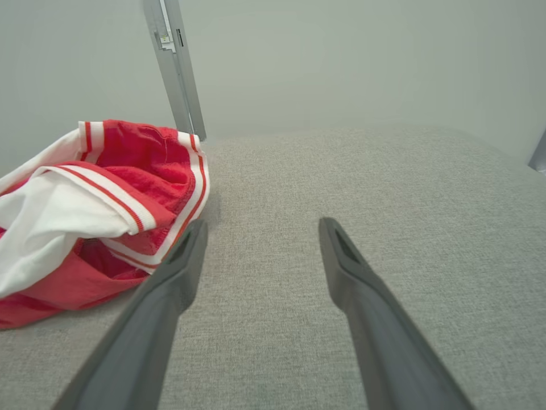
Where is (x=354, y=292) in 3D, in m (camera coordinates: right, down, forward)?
(0.023, 0.025, 0.080)

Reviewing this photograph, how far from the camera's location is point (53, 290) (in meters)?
0.165

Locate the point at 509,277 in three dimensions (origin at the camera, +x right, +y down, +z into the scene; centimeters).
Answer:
(17.0, 5.2, 20.9)

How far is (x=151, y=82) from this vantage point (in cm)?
62.5

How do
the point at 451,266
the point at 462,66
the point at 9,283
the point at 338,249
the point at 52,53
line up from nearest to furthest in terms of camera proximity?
the point at 338,249 → the point at 9,283 → the point at 451,266 → the point at 52,53 → the point at 462,66

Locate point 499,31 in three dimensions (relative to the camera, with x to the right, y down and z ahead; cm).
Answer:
(50.2, -38.4, 63.1)

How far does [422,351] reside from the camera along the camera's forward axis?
63 millimetres

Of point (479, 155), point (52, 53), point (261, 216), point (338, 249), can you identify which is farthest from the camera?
point (52, 53)

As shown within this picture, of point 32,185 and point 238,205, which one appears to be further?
point 238,205

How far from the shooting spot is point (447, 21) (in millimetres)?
611

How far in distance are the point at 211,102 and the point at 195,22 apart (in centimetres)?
16.7

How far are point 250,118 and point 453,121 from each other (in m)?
0.522

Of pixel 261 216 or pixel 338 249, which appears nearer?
pixel 338 249

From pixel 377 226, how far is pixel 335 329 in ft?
0.346

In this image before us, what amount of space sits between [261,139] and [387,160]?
172mm

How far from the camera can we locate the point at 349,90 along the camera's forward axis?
675 mm

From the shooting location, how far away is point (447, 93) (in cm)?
70.4

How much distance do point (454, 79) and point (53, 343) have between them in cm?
86.2

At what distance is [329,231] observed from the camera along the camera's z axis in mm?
102

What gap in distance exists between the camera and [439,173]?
0.318 meters

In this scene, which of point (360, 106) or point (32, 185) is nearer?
point (32, 185)

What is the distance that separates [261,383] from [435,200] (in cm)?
22.8

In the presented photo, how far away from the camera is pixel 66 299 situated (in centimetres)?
17.2
